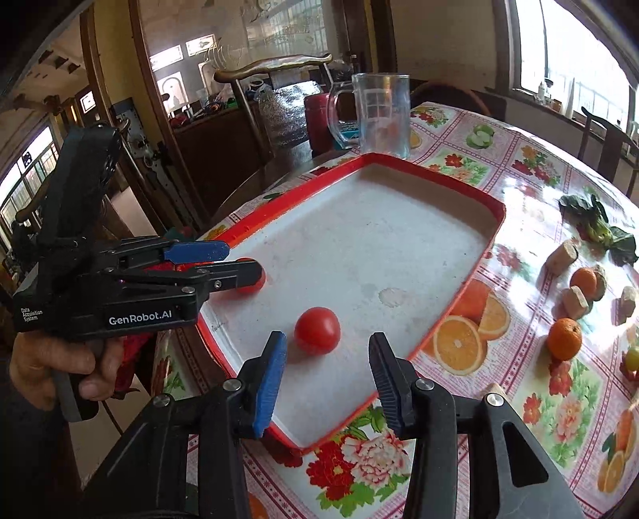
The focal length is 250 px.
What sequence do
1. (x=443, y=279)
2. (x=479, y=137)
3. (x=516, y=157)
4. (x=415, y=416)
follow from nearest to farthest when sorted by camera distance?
(x=415, y=416)
(x=443, y=279)
(x=516, y=157)
(x=479, y=137)

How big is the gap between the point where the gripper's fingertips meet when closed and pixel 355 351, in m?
0.046

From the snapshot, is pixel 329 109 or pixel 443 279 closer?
pixel 443 279

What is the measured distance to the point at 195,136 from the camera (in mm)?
899

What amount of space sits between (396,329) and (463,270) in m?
0.089

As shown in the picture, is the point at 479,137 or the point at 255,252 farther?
the point at 479,137

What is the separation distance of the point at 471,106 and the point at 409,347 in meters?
1.740

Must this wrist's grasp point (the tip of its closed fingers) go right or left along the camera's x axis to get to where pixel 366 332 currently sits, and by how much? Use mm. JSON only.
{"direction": "right", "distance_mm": 29}

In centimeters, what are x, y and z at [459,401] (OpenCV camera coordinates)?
(4.8, 4.5, 7.0)

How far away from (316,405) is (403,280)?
0.122 meters

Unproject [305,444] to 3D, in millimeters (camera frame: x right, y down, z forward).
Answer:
(-12, 107, 128)

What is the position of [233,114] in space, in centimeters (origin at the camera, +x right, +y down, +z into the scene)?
(-43.3, -75.8, 92.1)

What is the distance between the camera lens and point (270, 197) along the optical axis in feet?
1.071

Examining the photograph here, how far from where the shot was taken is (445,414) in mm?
60

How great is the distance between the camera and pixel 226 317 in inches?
7.89

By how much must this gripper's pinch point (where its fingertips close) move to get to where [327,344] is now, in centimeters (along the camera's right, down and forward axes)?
(0.0, 0.8, 2.5)

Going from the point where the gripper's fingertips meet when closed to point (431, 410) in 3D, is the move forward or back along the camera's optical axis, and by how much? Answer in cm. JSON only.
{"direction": "back", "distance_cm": 6.6}

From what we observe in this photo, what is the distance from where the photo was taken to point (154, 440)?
0.151ft

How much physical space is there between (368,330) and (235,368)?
0.343 feet

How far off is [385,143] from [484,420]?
1.148 feet

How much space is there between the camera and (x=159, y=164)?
89.7 cm

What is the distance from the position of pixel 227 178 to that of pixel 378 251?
1.149 metres

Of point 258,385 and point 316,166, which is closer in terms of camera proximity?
point 258,385

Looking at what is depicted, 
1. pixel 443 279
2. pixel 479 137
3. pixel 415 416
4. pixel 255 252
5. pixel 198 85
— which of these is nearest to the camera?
pixel 415 416

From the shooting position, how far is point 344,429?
5.25 inches

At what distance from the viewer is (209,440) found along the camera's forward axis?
51mm

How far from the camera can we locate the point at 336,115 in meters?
0.306
